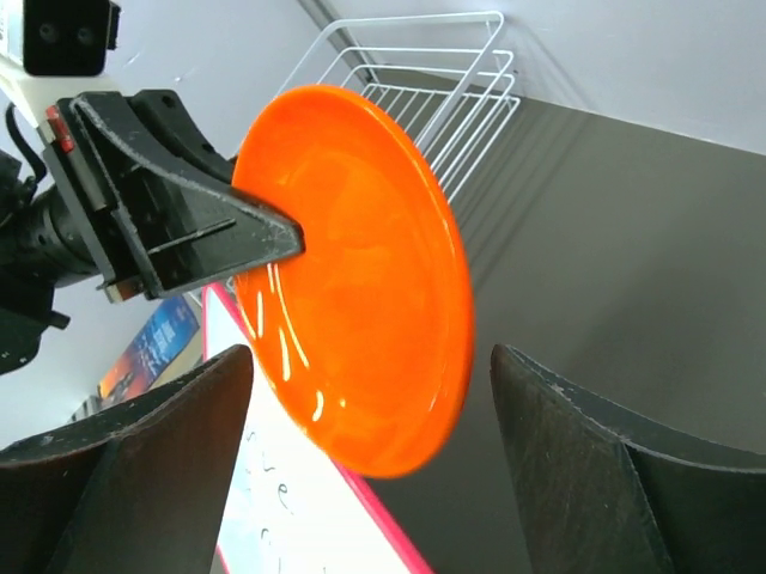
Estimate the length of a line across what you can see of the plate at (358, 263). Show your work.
Real size ≈ 13.8 cm
Opposite edges: (301, 88), (404, 474)
Size in pixels = √((404 - 301)² + (474 - 88)²) = 400 px
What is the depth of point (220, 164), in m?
0.236
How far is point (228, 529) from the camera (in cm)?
40.7
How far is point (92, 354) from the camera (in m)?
0.771
